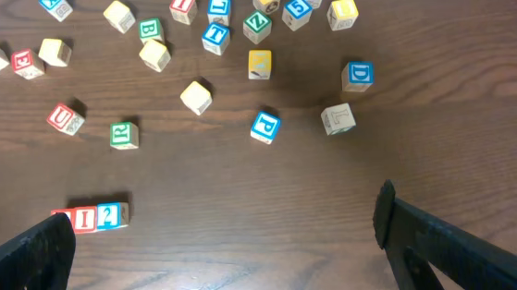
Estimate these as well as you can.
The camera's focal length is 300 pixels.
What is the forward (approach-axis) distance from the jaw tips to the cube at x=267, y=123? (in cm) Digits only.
27.7
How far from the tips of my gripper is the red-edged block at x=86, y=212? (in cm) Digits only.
33.3
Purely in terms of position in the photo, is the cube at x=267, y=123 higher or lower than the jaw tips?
higher
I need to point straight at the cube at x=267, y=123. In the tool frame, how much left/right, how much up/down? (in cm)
6.1 to the right and 8.9 down
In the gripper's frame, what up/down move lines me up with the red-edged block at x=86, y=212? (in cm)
18.7 down
